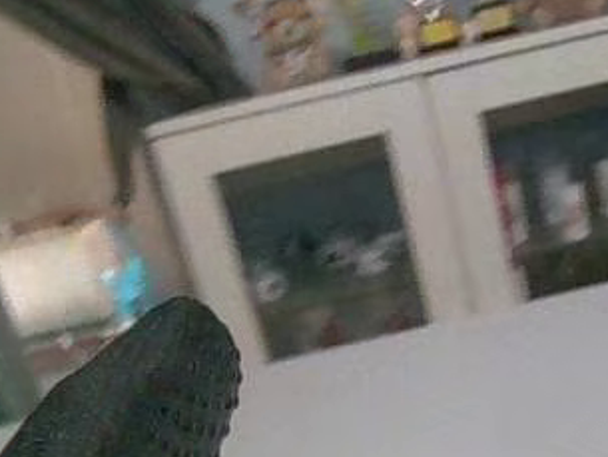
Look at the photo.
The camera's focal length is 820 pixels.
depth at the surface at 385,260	104 centimeters.
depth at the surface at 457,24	113 centimeters.
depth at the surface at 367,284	105 centimeters.
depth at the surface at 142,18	115 centimeters.
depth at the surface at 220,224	99 centimeters.
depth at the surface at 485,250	100 centimeters.
